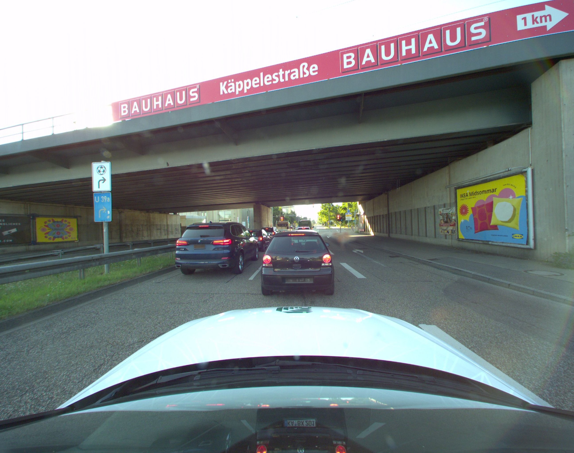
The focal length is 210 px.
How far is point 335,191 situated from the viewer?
904 inches

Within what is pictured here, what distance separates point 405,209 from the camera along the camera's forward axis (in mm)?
17560

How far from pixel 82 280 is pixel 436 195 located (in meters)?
16.5

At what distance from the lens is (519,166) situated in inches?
295

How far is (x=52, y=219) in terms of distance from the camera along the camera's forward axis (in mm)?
22298

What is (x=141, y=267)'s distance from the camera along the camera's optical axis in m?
7.23

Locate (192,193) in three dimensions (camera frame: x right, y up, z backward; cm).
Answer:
(-971, 307, -2112)

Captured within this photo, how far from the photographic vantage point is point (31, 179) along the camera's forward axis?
1514cm

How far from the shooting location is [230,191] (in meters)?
20.7

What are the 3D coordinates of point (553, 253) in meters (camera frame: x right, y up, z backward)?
(7.94, -0.84, -6.50)

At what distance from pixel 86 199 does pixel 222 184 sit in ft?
52.8

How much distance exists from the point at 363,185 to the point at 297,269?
17.9m

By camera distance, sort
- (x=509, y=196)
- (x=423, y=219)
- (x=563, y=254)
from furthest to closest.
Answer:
(x=423, y=219), (x=509, y=196), (x=563, y=254)

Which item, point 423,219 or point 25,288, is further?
point 423,219

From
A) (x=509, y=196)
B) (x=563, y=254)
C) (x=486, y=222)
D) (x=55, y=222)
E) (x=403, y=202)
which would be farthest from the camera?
(x=55, y=222)

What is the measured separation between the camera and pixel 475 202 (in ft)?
32.2

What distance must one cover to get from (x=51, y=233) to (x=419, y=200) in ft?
114

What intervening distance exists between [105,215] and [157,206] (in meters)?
5.88

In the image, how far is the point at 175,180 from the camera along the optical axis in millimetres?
15456

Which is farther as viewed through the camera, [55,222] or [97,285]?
[55,222]

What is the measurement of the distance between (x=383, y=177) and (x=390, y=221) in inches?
232

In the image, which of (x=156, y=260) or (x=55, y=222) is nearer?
(x=156, y=260)

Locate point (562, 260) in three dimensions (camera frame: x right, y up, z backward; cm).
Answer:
(771, -98, -610)
